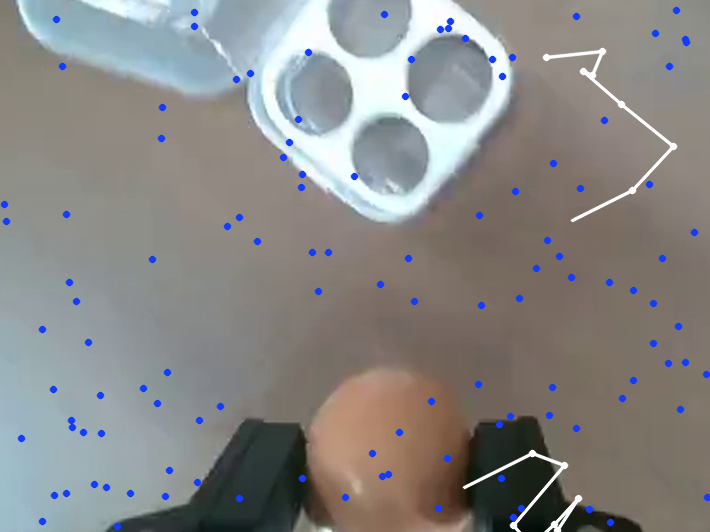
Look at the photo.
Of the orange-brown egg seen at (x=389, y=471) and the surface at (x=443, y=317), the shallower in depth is the orange-brown egg seen at (x=389, y=471).
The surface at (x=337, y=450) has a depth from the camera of 131 mm.
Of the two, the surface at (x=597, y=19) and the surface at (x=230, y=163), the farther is the surface at (x=230, y=163).
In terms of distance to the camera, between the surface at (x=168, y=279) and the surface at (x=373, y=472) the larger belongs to the surface at (x=168, y=279).
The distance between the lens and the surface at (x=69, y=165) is 401 mm.
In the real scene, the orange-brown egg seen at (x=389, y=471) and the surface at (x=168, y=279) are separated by 304 mm, point to point.
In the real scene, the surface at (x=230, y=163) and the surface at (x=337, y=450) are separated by 265 mm, point to point.
